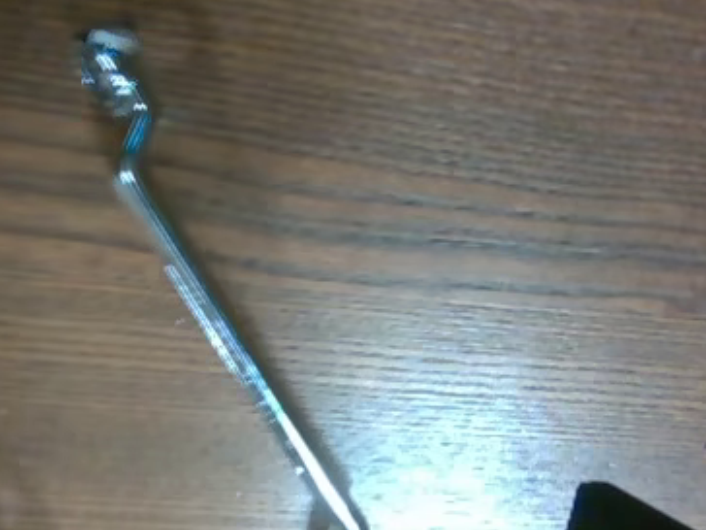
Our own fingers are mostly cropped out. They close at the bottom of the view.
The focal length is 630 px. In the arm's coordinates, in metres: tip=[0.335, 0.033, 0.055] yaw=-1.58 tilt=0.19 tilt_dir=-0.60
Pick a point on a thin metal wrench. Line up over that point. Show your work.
Thin metal wrench: pixel (109, 43)
Going straight down, the gripper lands at: (234, 352)
Gap right in the picture ≈ -0.027 m
Gap up in the picture ≈ 0.073 m
Picture right, in the arm's axes = (cos(yaw), sin(yaw)) = (cos(-1.58), sin(-1.58)) = (-0.009, -1.000)
Picture up, in the arm's axes = (-sin(yaw), cos(yaw)) = (1.000, -0.009)
Move = gap right × picture right + gap up × picture up = -0.027 × (-0.009, -1.000) + 0.073 × (1.000, -0.009) = (0.073, 0.026) m
Target = tip + move = (0.335, 0.033) + (0.073, 0.026) = (0.408, 0.059) m
Length of the move = √(0.073² + 0.026²) = 0.077 m
Lined up before moving (within 0.02 m)? 0.077 ≥ 0.02, so no
